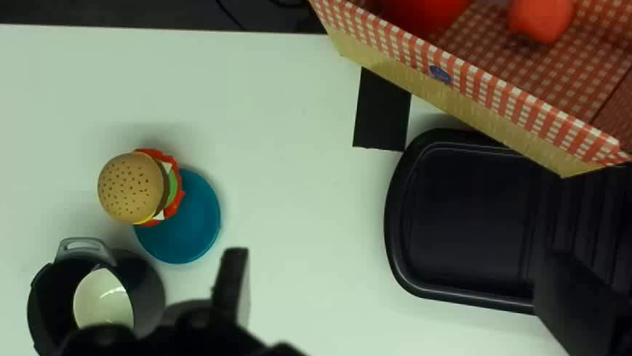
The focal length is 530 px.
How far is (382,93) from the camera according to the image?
1.735 ft

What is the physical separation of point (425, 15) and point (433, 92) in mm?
78

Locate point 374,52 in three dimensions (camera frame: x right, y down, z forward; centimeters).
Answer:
(5.0, -10.6, 46.2)

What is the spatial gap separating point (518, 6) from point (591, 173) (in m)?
0.161

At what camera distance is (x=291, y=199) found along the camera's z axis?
1.794ft

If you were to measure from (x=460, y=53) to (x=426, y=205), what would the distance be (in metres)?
0.144

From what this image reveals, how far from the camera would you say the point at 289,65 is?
0.545 metres

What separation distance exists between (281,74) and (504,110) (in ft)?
0.775

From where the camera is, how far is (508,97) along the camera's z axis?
0.372 meters

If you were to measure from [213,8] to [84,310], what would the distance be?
104.7cm

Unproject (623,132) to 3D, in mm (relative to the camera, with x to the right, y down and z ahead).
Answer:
(207, -31, 374)

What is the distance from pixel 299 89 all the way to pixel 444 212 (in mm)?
187

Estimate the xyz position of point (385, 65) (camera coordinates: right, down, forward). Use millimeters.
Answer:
(60, -97, 469)

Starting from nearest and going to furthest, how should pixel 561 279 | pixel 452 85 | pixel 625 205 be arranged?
pixel 561 279, pixel 452 85, pixel 625 205

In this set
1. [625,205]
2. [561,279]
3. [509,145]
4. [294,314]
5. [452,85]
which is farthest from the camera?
[294,314]

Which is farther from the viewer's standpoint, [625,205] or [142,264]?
[142,264]

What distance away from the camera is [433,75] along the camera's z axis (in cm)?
42.1

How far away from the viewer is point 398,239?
501 millimetres

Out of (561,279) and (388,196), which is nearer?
(561,279)

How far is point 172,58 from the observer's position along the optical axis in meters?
0.566

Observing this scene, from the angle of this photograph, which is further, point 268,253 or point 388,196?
point 268,253

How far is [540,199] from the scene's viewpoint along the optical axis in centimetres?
50.0

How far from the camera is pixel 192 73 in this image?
56.3 centimetres
